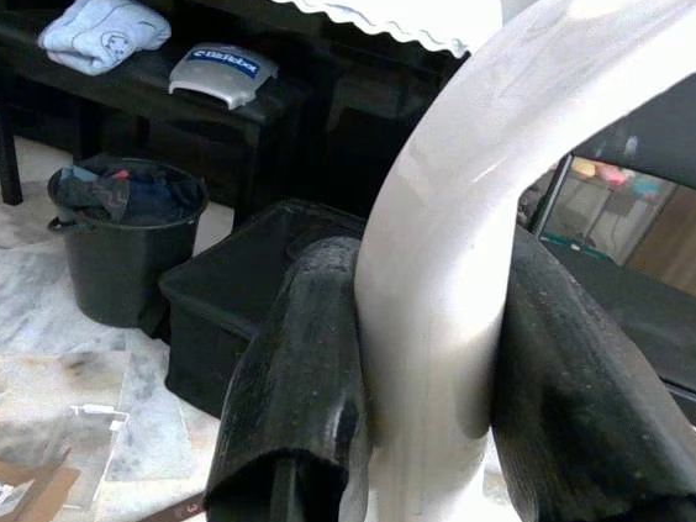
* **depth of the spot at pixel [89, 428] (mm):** 844
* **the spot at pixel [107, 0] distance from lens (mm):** 1022
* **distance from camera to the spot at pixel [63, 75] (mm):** 1000
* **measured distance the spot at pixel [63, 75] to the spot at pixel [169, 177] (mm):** 286
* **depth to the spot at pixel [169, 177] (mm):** 1027
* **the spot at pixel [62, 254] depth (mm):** 1155
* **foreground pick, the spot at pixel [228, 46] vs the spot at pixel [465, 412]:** spot at pixel [465, 412]
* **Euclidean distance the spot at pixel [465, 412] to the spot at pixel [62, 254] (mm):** 1278
